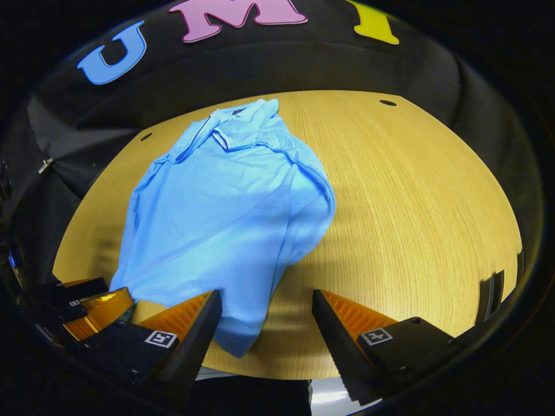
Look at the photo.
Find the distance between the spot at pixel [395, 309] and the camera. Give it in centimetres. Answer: Approximately 11.4cm.
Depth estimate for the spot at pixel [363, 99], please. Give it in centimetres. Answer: Approximately 42.4cm.
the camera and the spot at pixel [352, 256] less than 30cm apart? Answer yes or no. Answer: Yes
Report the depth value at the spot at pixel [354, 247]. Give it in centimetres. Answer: Estimated at 16.2cm.
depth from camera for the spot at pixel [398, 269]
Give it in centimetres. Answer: Its depth is about 13.8cm.
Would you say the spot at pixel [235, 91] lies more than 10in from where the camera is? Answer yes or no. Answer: Yes
